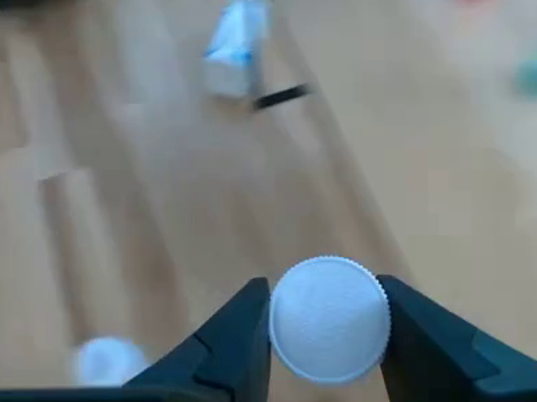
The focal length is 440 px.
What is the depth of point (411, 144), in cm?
22.6
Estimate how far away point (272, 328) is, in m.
0.090
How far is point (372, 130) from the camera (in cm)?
22.8
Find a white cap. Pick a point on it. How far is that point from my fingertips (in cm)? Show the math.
Where the fingertips would meet: at (327, 295), depth ≈ 10.9 cm
White cap: at (331, 308), depth ≈ 9.1 cm
Ahead = object depth − fingertip depth = 9.1 − 10.9 = -1.8 cm
Right of the fingertips ≈ -0.1 cm
Down from the fingertips ≈ 0.0 cm
Distance = √(ahead² + right² + down²) = √((-1.8)² + (-0.1)² + 0.0²) = 1.8 cm
